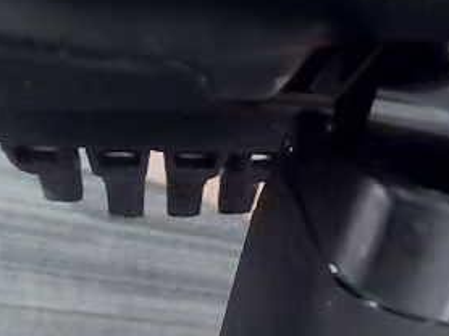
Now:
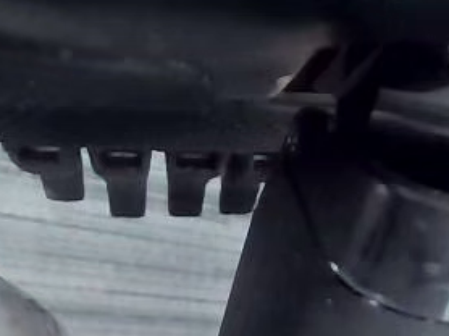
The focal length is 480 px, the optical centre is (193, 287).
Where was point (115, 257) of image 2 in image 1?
out of view
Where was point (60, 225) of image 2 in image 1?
[122, 319]
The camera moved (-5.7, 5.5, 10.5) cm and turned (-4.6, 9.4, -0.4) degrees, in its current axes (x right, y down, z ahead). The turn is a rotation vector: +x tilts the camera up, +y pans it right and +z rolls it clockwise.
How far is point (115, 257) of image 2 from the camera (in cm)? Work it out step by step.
Same point in image 1: out of view, so can't triangulate
Estimated depth ≈ 52.0 cm
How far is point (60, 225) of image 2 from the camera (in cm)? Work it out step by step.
Same point in image 1: (122, 319)
Lens distortion: small
With the camera's turn undone = (122, 319) rotated by (4.6, -9.4, 0.4) degrees = (39, 280)
Shift in y = 280 − 225 = 55 px
Pixels from centre = 280 − 287 = -7 px
Depth = (focal length × move down − pixels from centre × move ahead) ÷ shift = (480 × 5.5 − (-7) × 10.5) ÷ 55 = (2640 − (-73.5)) ÷ 55 = 2713.5 ÷ 55 = 49.3 cm
